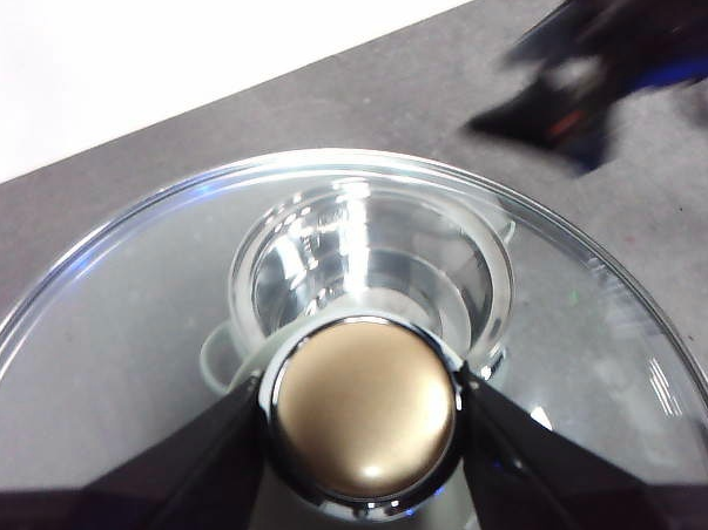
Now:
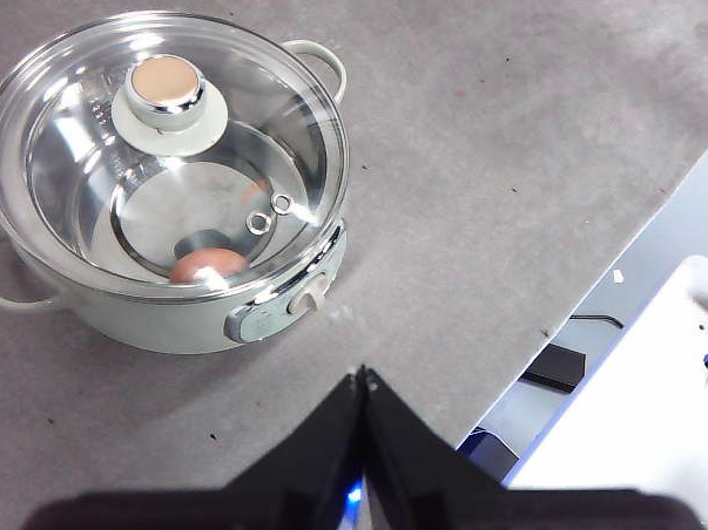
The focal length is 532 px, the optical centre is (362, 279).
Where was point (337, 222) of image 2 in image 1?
[501, 349]
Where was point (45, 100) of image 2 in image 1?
[273, 233]
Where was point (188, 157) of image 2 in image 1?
[378, 284]
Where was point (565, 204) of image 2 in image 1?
out of view
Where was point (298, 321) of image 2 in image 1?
hidden
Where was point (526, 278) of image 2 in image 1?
hidden
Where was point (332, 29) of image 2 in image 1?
[503, 181]
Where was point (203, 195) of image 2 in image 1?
hidden
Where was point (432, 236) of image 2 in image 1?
[597, 376]
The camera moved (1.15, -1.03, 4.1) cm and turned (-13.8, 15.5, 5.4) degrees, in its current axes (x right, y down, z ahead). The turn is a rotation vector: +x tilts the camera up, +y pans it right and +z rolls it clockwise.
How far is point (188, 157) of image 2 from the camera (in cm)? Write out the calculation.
In image 1: (378, 284)
Lens distortion: small
Corrected for the turn = (378, 284) rotated by (13.8, -15.5, -5.4) degrees = (223, 157)
Disparity in x = 223 - 188 = 35 px
Pixels from centre = 223 - 362 = -139 px
Depth = (focal length * move right - pixels from centre * move ahead) / disparity = (532 * 1.15 - (-139) * 4.1) / 35 = (611.8 - (-569.9)) / 35 = 1181.7 / 35 = 33.8 cm
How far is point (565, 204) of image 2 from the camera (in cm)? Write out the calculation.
In image 1: out of view, so can't triangulate
Estimated depth ≈ 58.5 cm
